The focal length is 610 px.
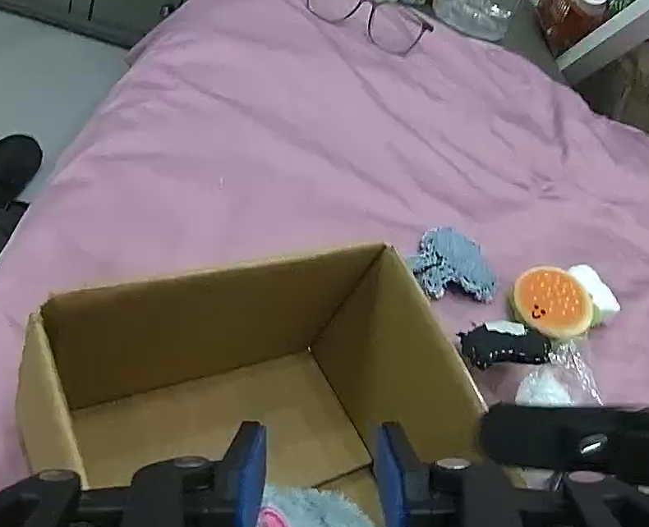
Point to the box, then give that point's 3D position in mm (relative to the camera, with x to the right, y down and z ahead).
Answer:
[398,347], at (32, 36, 261)

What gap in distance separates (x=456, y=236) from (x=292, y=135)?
0.450ft

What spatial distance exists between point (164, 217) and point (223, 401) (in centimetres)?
12.0

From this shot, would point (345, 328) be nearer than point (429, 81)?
Yes

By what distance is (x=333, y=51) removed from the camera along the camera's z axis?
0.522 metres

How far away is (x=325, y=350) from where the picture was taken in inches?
11.99

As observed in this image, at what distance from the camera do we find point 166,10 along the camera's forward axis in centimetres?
117.6

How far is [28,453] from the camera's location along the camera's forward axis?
215 millimetres

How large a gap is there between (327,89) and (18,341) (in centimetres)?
32.3

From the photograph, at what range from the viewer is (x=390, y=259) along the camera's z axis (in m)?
0.257

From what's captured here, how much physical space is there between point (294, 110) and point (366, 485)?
0.291 meters

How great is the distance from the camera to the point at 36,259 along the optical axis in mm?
293

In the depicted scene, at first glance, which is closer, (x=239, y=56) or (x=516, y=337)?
(x=516, y=337)

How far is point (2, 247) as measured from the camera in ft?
2.490

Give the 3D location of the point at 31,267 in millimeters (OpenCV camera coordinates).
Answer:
(-150, 1, 289)

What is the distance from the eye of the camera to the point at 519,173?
20.30 inches

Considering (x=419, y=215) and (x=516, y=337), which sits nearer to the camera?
(x=516, y=337)

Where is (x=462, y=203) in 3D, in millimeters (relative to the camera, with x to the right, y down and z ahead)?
(104, -46, 455)
